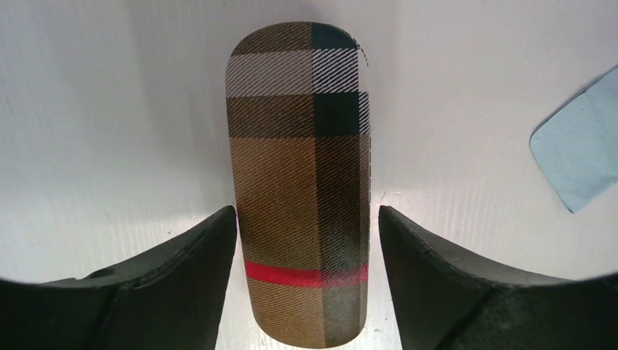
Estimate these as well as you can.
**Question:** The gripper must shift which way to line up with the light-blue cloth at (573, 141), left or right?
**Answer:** That's right.

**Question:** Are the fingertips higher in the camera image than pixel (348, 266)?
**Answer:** Yes.

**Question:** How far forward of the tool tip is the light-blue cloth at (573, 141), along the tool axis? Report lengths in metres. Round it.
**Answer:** 0.05 m or so.

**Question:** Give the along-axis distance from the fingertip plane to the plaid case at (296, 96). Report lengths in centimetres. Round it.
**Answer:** The plaid case at (296, 96): 2 cm.

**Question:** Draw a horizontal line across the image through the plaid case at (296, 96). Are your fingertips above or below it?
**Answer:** In the image, the fingertips are below the plaid case at (296, 96).

